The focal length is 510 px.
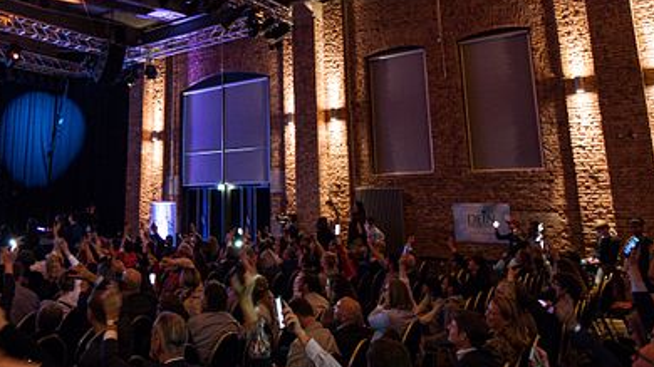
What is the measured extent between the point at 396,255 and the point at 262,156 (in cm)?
437

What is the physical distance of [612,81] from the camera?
980 cm

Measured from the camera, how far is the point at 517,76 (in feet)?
35.4

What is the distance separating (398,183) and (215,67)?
6.21 metres

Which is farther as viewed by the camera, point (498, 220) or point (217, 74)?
point (217, 74)

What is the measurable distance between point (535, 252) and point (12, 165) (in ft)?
46.7

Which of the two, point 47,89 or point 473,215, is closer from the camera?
point 473,215

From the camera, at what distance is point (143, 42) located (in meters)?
13.4

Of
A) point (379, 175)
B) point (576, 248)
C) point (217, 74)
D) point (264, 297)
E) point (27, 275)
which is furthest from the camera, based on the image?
point (217, 74)

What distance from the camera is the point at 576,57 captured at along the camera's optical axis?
10183 mm

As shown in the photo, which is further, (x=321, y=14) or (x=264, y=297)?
(x=321, y=14)

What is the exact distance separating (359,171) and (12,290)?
8.50 meters

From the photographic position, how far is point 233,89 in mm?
13749

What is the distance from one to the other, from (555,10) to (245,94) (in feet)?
24.0

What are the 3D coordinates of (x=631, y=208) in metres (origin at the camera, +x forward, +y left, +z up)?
(9.63, -4.97, -0.38)

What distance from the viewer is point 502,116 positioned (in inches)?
427

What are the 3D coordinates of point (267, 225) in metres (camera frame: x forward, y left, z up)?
(13.18, 1.65, -1.07)

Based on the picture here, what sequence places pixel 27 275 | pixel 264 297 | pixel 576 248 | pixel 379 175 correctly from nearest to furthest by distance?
pixel 264 297, pixel 27 275, pixel 576 248, pixel 379 175

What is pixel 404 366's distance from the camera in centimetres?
256

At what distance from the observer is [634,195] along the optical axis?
961 centimetres

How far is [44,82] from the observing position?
14.7 m

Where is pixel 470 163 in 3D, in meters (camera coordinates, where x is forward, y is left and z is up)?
(10.95, -2.77, 0.45)

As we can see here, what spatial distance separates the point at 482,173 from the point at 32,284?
847 cm
